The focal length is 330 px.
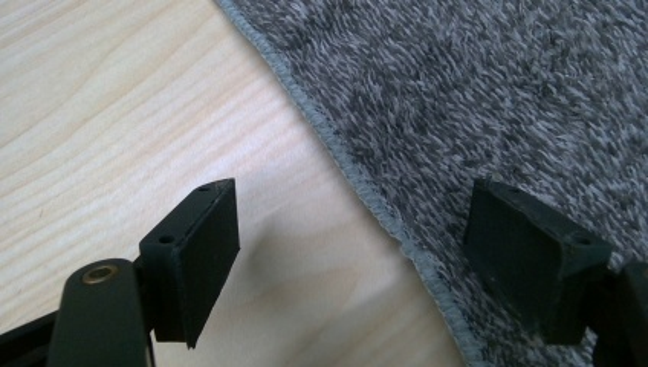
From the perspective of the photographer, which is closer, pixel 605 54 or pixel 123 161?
pixel 605 54

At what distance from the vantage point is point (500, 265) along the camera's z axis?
0.262ft

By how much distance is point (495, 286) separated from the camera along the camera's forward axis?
8.2cm

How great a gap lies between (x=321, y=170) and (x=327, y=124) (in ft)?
0.064

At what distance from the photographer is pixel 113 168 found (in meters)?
0.126

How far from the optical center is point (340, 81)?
0.358 feet

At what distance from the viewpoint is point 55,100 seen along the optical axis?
0.137m

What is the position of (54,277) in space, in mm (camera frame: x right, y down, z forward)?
(-95, 33, 116)

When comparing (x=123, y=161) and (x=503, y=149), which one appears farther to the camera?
(x=123, y=161)

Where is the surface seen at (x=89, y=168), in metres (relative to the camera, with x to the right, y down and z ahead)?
(-0.090, -0.006, 0.127)

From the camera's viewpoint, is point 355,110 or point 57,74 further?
point 57,74

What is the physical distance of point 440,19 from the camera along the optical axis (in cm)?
11.8

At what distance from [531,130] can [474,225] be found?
0.036m

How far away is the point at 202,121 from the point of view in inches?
5.03

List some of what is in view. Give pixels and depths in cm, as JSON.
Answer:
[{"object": "cloth", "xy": [473, 92], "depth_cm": 10.4}]

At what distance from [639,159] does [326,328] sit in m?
0.106

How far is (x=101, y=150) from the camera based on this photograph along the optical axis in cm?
12.8

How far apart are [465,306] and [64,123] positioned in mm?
160
